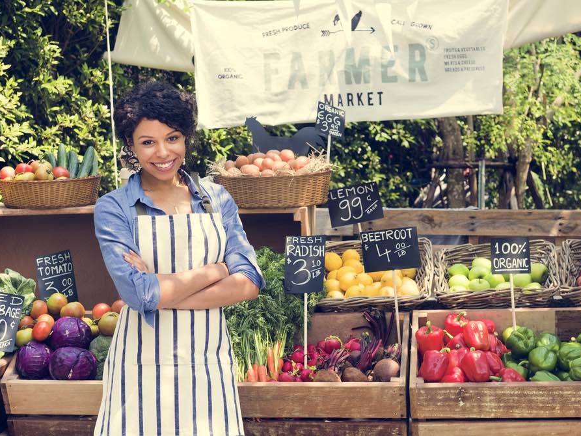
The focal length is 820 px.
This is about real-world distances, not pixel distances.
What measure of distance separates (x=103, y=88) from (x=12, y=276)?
2.43 metres

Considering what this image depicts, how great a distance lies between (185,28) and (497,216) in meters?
2.40

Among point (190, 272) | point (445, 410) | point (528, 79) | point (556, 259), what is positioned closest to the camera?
point (190, 272)

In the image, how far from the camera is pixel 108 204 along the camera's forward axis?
2550 millimetres

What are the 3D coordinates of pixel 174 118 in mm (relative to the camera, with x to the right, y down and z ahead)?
(-360, -311, 2565)

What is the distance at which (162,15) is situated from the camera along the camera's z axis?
546cm

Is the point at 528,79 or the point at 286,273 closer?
the point at 286,273

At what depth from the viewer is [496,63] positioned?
187 inches

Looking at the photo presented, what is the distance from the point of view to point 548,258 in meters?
4.52

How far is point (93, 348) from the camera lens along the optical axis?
379 centimetres

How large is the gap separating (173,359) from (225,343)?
0.17 m

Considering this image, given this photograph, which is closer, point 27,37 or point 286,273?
point 286,273

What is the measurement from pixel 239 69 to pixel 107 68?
1.55 m

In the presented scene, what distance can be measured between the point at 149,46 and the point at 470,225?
2.43m

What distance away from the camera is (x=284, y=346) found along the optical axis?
3.93 m

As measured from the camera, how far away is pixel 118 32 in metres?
5.58

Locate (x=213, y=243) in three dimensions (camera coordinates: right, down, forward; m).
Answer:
(-0.25, 0.08, 2.63)

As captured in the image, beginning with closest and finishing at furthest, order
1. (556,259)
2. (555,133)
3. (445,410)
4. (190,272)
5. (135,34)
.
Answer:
(190,272), (445,410), (556,259), (135,34), (555,133)

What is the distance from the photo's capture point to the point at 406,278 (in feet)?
14.3

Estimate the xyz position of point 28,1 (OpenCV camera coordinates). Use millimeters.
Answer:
(-1844, -1527, 5857)

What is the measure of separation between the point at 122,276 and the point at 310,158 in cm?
194

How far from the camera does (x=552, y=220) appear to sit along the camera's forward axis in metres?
5.19

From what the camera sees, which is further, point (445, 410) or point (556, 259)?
point (556, 259)
